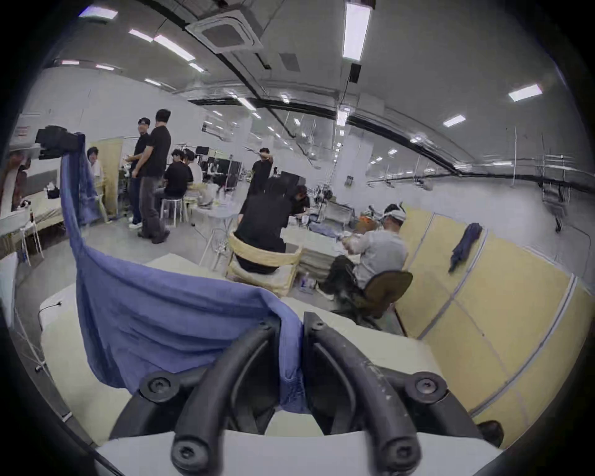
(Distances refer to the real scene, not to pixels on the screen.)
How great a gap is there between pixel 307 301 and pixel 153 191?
236.5 cm

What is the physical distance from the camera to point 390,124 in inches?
190.68

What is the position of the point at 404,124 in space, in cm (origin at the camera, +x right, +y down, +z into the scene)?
(417.4, -444.2, 506.3)

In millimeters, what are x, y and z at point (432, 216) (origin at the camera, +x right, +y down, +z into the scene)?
(1763, -288, 1846)

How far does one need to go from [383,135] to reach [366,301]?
225.10 inches

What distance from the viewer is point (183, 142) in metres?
4.455

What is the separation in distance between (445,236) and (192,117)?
23.972 feet

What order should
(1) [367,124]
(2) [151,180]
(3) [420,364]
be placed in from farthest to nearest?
1. (1) [367,124]
2. (2) [151,180]
3. (3) [420,364]

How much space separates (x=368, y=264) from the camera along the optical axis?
1423 mm

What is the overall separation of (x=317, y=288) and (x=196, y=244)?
173.8cm

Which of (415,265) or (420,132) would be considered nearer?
(415,265)

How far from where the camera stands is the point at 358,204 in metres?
6.057

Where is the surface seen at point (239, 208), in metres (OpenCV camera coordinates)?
(-0.623, -0.320, 1.789)

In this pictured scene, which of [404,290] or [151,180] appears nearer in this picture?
[404,290]

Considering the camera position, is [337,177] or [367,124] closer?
[367,124]

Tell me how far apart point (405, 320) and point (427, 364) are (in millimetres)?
1076

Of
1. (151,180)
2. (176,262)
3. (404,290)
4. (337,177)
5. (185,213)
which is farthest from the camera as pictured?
(337,177)

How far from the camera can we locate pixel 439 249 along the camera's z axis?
1547 mm

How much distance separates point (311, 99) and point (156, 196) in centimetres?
566.8

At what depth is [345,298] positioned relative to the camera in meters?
2.003

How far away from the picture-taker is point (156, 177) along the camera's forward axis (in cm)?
168.9

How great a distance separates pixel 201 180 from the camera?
2.817m

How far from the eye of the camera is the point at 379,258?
4.451 feet
